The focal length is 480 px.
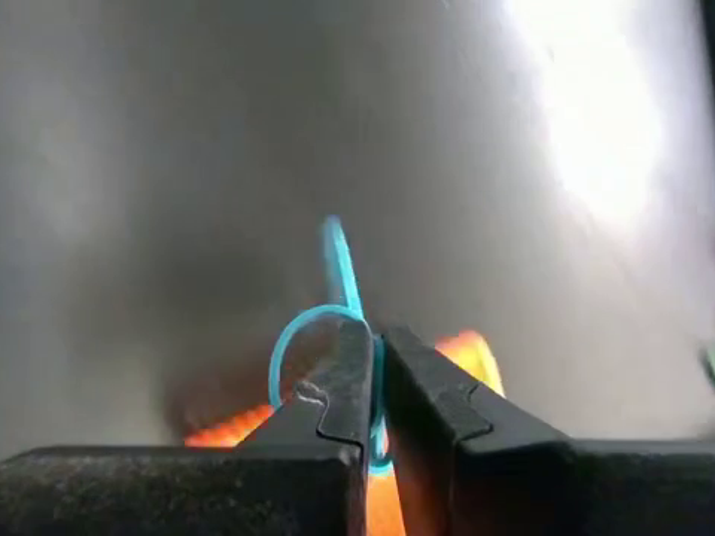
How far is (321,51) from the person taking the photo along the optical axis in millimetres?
266

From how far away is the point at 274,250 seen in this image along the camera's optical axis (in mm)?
253

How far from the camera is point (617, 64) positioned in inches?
13.80

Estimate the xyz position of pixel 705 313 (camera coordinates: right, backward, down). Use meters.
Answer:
(0.266, -0.376, 0.035)

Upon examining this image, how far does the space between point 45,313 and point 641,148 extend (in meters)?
0.392

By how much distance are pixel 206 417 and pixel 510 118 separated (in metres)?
0.255

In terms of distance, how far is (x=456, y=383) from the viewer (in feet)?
0.244

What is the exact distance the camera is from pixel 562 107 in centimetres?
33.0

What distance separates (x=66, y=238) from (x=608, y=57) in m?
0.365

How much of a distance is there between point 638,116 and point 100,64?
1.157 ft

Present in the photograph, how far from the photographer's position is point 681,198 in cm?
37.0

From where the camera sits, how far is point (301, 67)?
262mm

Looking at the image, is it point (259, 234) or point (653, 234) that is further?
point (653, 234)

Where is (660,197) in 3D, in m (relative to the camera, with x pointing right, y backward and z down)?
(0.223, -0.362, -0.052)

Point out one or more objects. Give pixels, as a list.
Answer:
- blue rubber band (328, 304)

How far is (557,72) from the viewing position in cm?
32.9

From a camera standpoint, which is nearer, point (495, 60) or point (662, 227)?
point (495, 60)

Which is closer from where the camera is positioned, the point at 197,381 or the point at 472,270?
the point at 197,381
